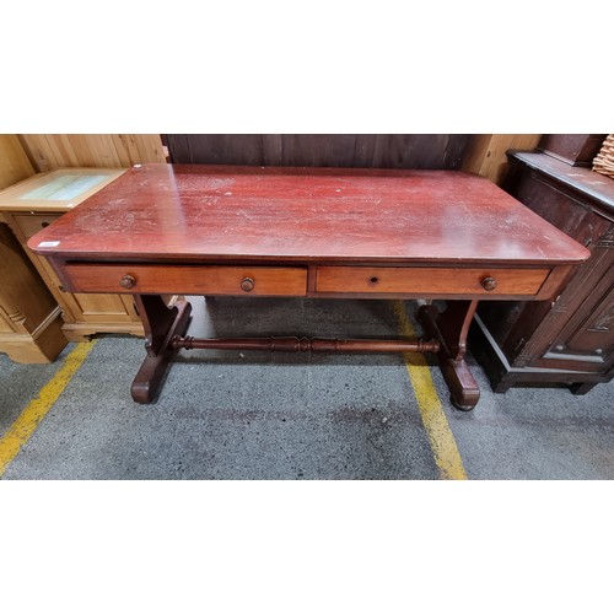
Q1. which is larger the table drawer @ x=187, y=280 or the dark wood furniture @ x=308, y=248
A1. dark wood furniture

